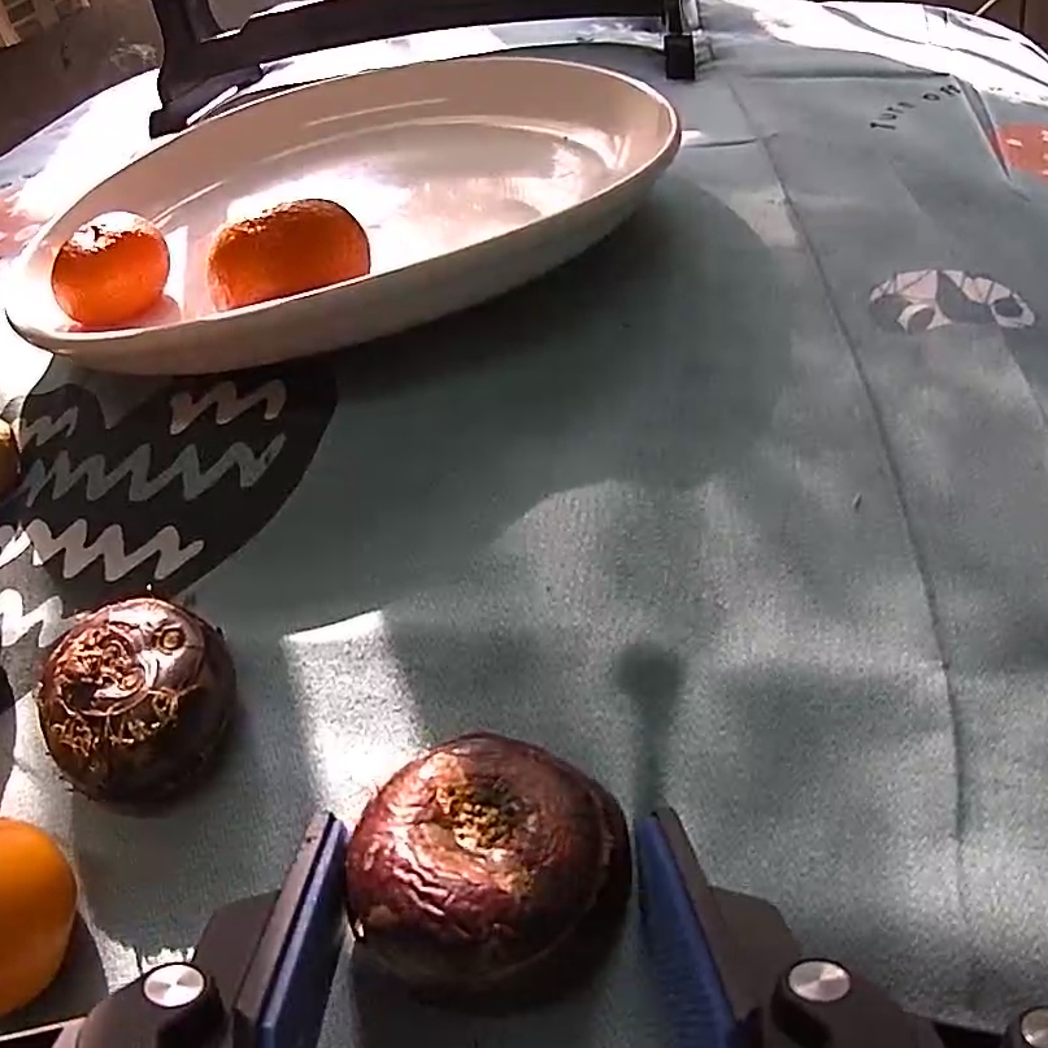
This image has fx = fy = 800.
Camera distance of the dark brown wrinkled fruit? About 0.107 metres.
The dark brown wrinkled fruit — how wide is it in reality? About 0.041 metres.
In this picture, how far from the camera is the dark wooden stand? About 0.411 metres.
